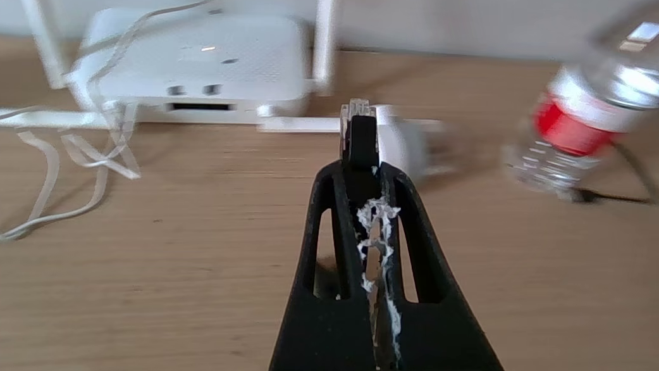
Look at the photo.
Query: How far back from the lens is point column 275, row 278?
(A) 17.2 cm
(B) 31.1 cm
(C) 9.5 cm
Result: B
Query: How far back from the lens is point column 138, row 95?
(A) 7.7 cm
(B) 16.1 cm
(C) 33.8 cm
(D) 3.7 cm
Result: C
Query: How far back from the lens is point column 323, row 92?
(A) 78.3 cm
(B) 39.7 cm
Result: B
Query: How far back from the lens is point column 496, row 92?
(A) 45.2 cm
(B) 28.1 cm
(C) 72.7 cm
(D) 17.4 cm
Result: A
